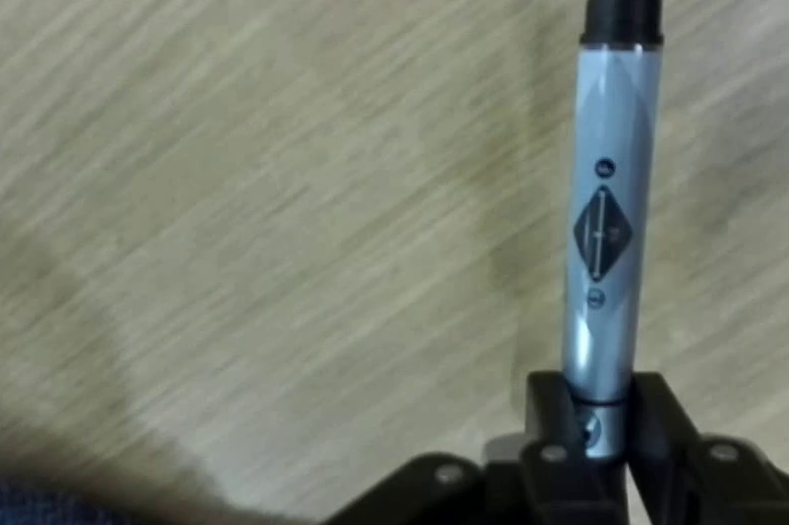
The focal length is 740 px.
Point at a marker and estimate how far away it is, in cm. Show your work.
Position in the image: (609, 129)
Edge pixels: (569, 214), (646, 221)
Span in the image = √((646 − 569)² + (221 − 214)²) = 77 px
Physical span ≈ 1.5 cm
Depth = focal length × physical span / span in the image = 740 × 1.5 / 77 = 14.4 cm
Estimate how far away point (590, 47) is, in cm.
13.4
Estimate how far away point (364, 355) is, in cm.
21.1
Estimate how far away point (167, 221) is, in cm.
19.4
